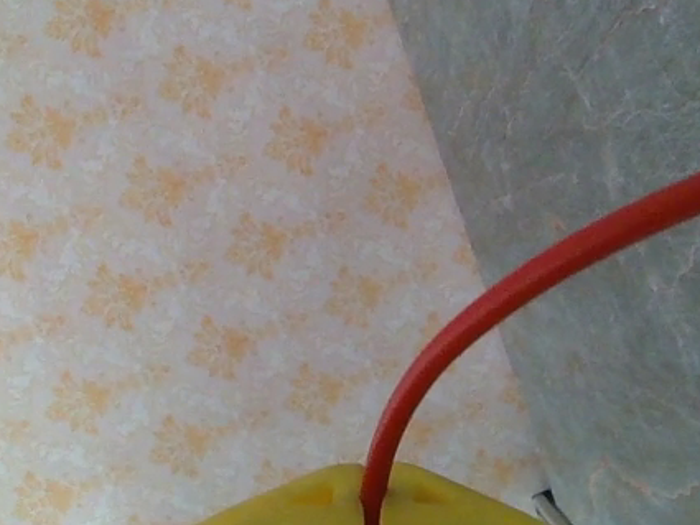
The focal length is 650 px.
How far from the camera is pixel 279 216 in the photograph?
21.52 inches

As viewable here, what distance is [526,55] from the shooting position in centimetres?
27.5

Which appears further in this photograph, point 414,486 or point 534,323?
point 534,323

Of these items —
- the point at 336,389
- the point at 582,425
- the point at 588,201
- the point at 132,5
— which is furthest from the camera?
the point at 336,389

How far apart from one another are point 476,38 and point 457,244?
268 mm

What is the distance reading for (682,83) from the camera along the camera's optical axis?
0.598 feet

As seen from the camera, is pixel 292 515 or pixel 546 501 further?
pixel 546 501

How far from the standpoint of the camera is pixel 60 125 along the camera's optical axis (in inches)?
20.25

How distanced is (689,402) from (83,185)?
18.06 inches

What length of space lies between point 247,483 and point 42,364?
0.20 m

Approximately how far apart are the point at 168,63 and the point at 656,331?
1.375ft

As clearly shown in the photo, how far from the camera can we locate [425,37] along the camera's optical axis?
40.1 centimetres

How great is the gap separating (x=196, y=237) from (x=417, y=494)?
0.48 meters

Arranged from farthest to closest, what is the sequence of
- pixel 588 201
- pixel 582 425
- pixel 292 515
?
pixel 582 425, pixel 588 201, pixel 292 515

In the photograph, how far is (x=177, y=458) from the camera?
568mm

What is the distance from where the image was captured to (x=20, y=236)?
20.62 inches

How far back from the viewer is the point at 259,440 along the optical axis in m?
0.57

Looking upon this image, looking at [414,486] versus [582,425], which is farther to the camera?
[582,425]

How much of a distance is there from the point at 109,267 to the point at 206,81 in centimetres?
17.1

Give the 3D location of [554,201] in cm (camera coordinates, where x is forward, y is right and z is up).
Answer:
(30.4, 9.8, 2.9)

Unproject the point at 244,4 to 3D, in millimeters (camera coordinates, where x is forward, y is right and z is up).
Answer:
(516, -84, 208)

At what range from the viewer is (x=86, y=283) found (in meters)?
0.54

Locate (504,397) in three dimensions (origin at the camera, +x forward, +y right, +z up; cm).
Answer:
(59.7, 14.5, -12.6)
